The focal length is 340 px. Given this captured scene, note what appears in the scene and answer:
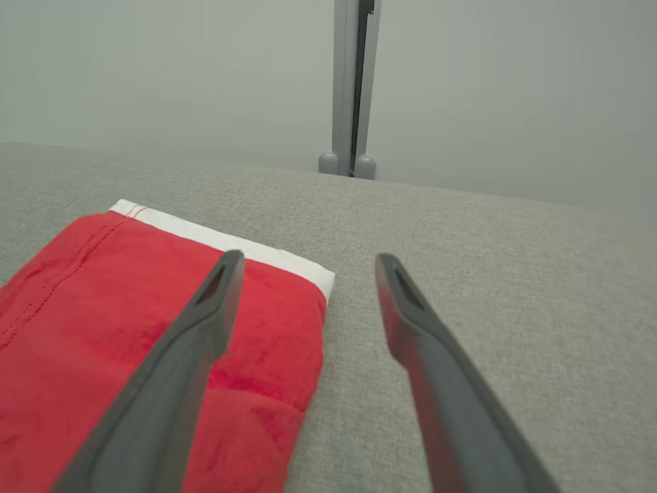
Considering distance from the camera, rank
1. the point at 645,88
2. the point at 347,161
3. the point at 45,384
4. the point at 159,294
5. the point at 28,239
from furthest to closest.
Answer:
the point at 347,161, the point at 645,88, the point at 28,239, the point at 159,294, the point at 45,384

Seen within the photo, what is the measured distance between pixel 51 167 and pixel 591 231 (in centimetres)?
56.9

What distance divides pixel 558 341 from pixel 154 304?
0.758 ft

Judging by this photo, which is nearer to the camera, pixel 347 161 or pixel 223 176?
pixel 223 176

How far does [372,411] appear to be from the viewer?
172mm

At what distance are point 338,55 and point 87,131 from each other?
0.62 metres

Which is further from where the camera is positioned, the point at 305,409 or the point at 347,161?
the point at 347,161

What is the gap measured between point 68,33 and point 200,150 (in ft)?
1.04

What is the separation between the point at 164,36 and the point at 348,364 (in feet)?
2.10

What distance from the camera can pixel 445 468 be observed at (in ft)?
0.20

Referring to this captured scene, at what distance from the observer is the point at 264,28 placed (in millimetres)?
514

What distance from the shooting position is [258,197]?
12.51 inches

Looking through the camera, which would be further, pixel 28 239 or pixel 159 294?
pixel 28 239

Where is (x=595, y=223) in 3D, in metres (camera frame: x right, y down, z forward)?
(0.241, -0.021, 0.306)

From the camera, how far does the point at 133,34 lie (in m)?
0.56

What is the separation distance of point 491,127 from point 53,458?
0.62 meters

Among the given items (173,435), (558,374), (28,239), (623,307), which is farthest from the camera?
(28,239)

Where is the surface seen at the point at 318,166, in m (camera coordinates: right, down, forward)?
(-0.020, -0.158, 0.651)

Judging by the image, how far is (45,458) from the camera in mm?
114

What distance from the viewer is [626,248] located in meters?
0.28

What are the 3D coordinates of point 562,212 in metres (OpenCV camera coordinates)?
(0.222, -0.032, 0.323)

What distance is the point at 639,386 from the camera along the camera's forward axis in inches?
7.34

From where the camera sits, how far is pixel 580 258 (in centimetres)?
26.4
